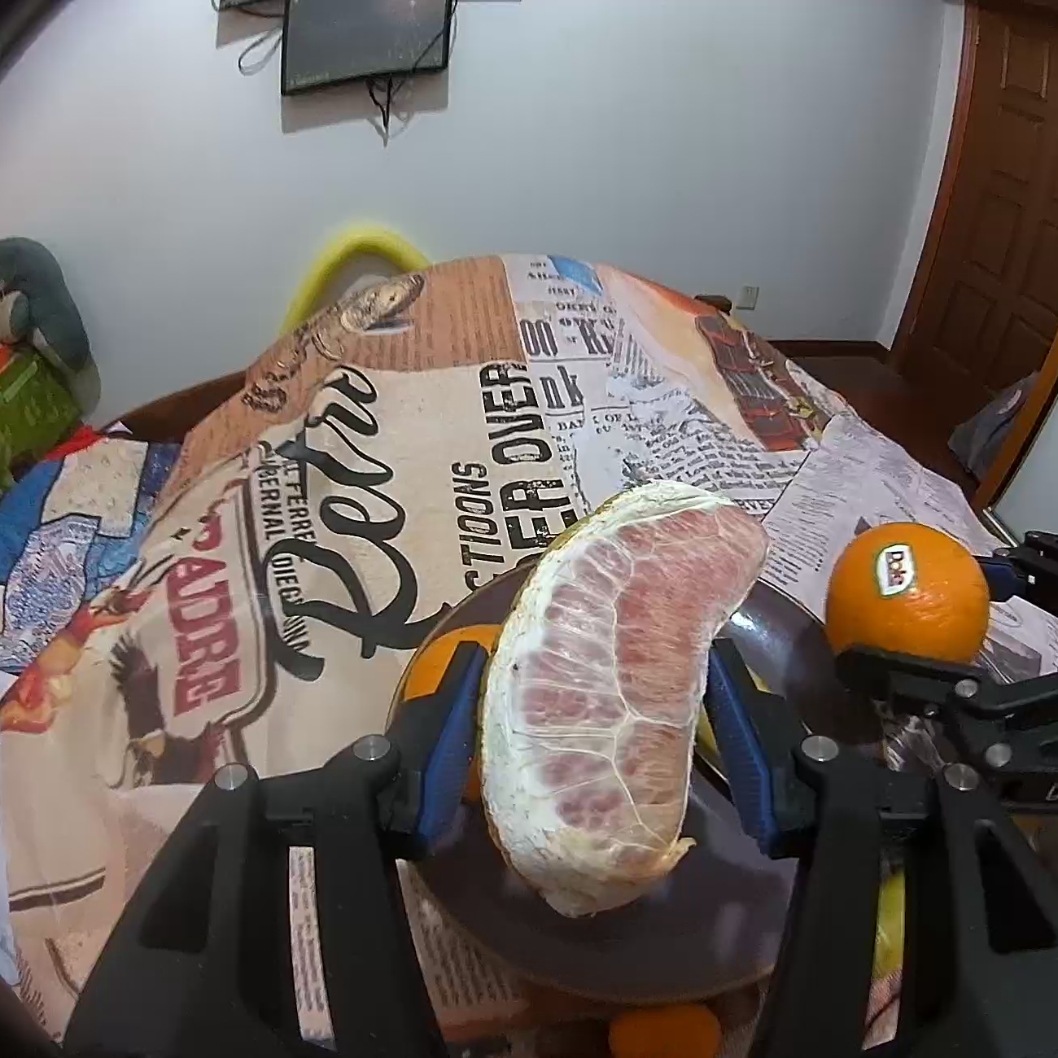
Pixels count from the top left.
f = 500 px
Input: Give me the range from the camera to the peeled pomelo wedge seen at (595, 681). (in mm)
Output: 103 millimetres
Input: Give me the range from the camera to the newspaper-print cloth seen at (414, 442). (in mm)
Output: 334 millimetres
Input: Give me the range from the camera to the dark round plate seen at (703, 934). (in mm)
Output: 124 millimetres
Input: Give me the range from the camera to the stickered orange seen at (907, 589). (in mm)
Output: 138 millimetres
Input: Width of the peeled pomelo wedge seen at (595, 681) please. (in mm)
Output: 47 millimetres
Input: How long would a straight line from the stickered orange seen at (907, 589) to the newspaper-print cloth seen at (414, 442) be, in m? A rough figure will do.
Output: 0.31 metres
